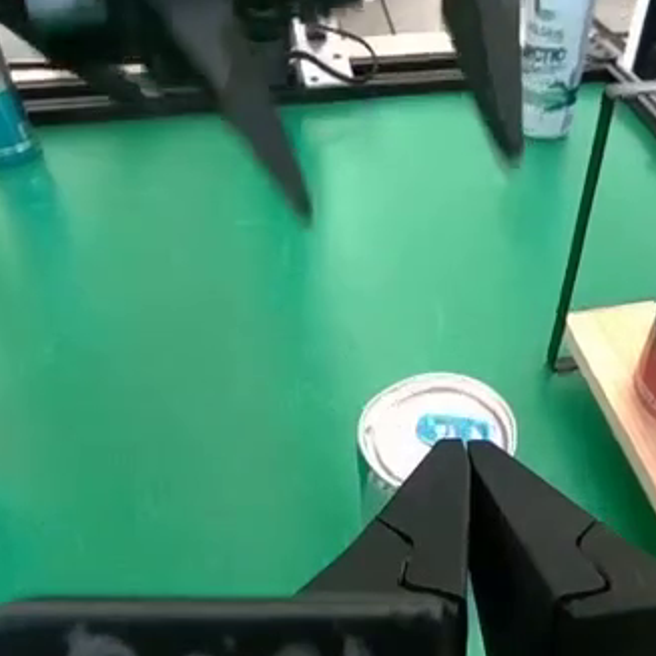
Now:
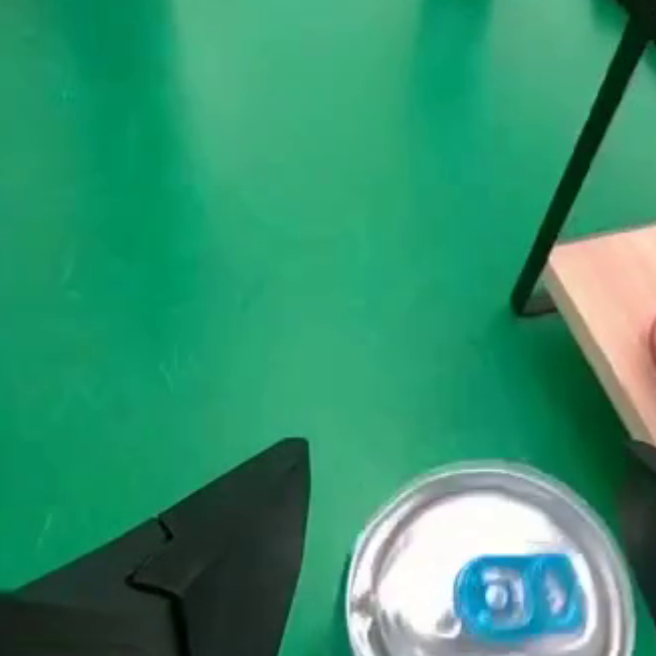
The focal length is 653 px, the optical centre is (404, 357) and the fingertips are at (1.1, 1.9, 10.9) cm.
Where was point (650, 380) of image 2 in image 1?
[636, 404]
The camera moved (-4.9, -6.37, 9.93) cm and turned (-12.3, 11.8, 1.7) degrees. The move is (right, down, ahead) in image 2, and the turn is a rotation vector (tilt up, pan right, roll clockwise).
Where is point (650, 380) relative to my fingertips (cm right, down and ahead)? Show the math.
Same point in image 1: (636, 404)
Lens distortion: small
With the camera's turn undone = (636, 404) rotated by (12.3, -11.8, -1.7) degrees = (493, 259)
Shift in x = 493 - 650 = -157 px
Pixels from centre = 493 - 404 = 89 px
Depth = (focal length * move right - pixels from centre * move ahead) / shift = (653 * (-4.9) - 89 * 9.93) / (-157) = (-3199.7 - 883.77) / (-157) = -4083.47 / (-157) = 26.0 cm
Right of the camera = (x - centre x) * depth / focal length = (650 - 404) * 26.0 / 653 = 9.8 cm
Down from the camera = (y - centre y) * depth / focal length = (380 - 357) * 26.0 / 653 = 0.9 cm
Offset = (right, down, depth) - fingertips = (9.8, 0.9, 26.0) - (1.1, 1.9, 10.9) = (8.7, -1.0, 15.1) cm
If I closed now, would that point be between the fingertips? no
